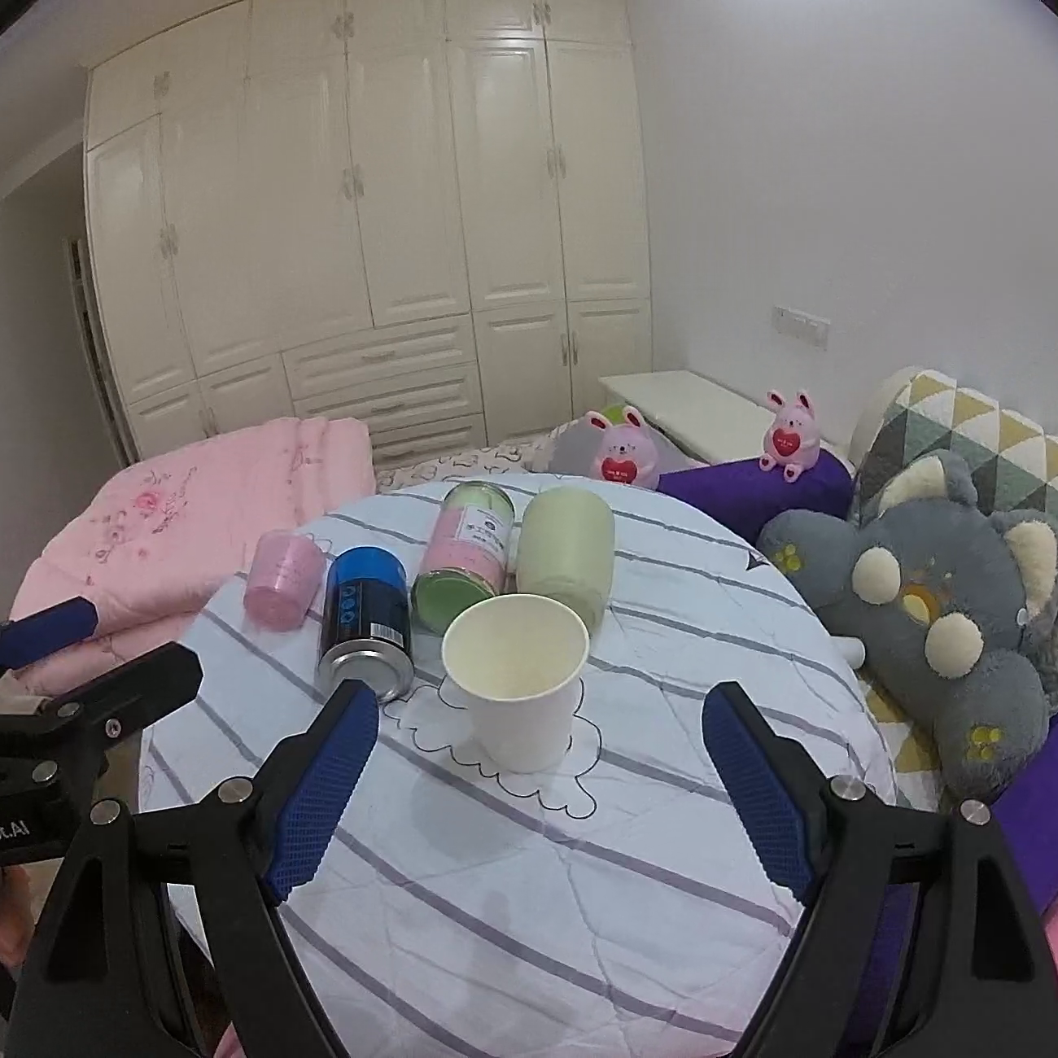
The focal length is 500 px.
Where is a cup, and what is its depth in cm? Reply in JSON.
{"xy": [286, 574], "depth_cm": 37.6}
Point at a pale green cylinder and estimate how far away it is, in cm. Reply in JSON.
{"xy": [567, 534], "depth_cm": 36.5}
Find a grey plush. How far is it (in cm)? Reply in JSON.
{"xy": [964, 570], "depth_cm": 52.8}
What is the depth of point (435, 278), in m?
1.716
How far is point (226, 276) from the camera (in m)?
1.444
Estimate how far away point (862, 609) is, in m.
0.682
